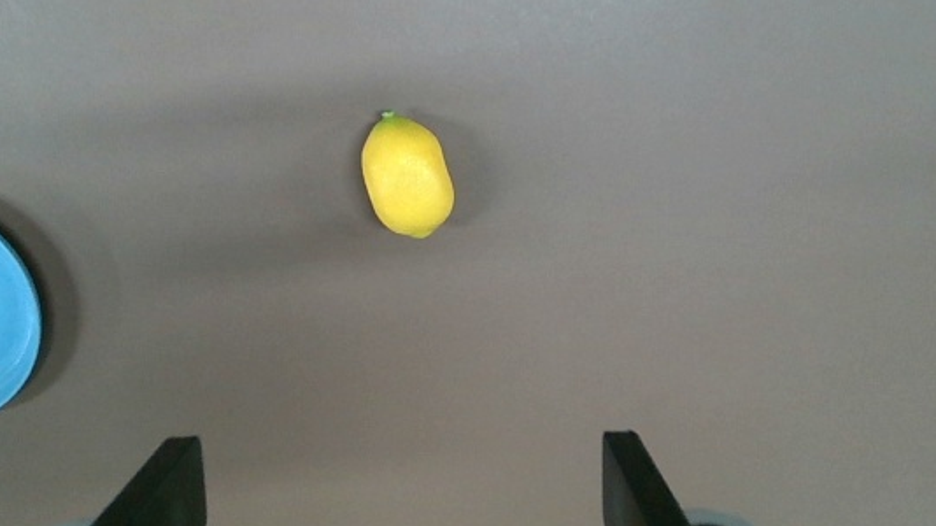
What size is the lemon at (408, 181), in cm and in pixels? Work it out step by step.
True size ≈ 9.3 cm
Edges: (387, 113), (425, 237)
Size in the image = √((425 - 387)² + (237 - 113)²) = 130 px
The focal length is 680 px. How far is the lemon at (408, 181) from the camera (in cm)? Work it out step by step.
Distance from the camera = focal length · true size / size in the image = 680 · 9.3 / 130 = 48.6 cm
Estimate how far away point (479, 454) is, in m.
0.581
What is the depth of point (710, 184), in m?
0.523
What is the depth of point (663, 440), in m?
0.579
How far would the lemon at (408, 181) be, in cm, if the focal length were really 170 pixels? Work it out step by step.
Distance from the camera = focal length · true size / size in the image = 170 · 9.3 / 130 = 12.2 cm
